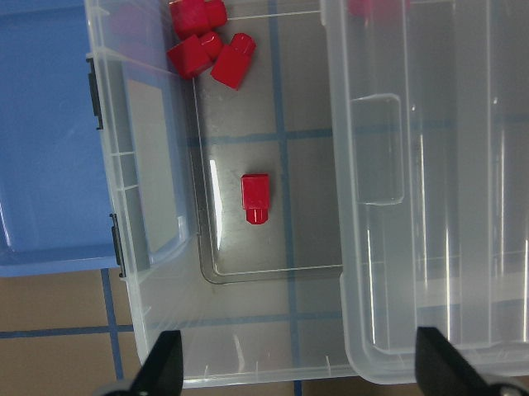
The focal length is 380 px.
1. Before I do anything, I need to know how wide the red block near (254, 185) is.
3cm
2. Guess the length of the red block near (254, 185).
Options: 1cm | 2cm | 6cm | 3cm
6cm
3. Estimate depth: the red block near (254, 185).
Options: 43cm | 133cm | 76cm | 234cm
43cm
